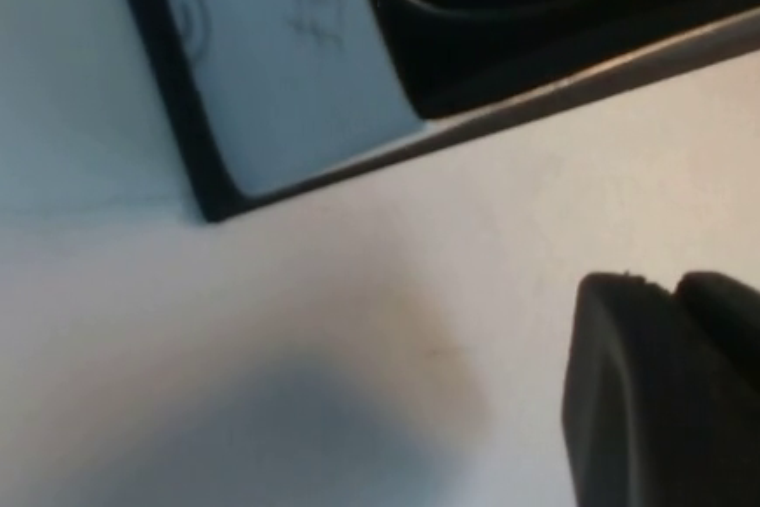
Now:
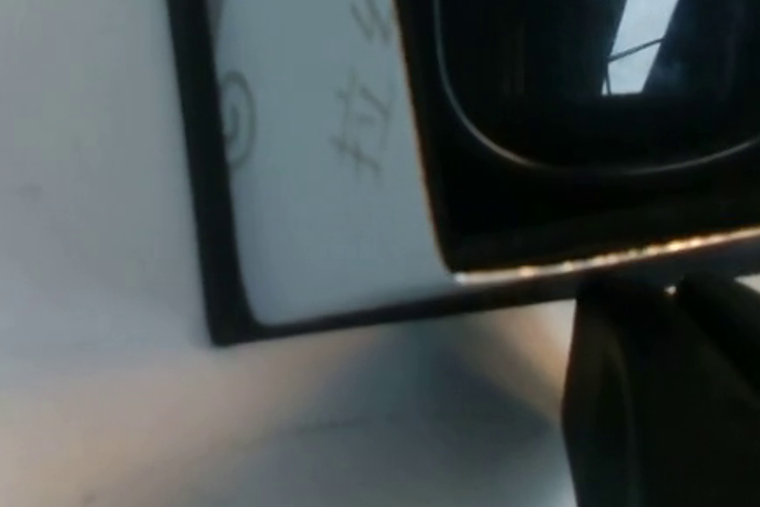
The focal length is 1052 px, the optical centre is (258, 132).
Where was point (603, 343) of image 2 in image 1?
on the gripper
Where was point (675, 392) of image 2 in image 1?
on the gripper
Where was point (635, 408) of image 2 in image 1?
on the gripper
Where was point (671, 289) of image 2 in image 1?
on the gripper
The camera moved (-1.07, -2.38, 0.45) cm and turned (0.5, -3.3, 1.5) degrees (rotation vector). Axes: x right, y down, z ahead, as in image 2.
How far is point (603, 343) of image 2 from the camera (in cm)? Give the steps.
In image 1: it moves with the camera, so can't triangulate
Depth by eye: about 9.5 cm
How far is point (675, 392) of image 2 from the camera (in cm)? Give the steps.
In image 1: it moves with the camera, so can't triangulate
Depth by eye: about 8.2 cm
